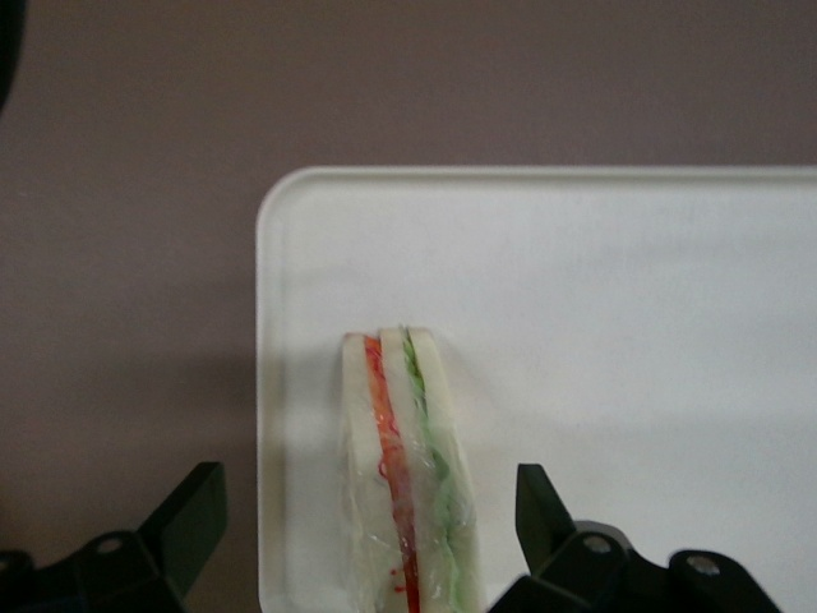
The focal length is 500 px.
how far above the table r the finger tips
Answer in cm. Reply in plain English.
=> To bring its tips level with the table, the hand must descend 11.0 cm.
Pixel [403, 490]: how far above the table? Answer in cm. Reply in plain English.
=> Pixel [403, 490] is 8.4 cm above the table.
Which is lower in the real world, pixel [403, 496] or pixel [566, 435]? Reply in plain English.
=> Of pixel [403, 496] and pixel [566, 435], pixel [566, 435] is lower.
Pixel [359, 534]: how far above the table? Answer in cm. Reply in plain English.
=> Pixel [359, 534] is 8.8 cm above the table.
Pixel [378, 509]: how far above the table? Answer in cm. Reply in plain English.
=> Relative to the table, the height of pixel [378, 509] is 8.7 cm.
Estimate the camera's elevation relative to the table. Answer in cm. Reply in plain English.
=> The camera is 27.0 cm above the table.
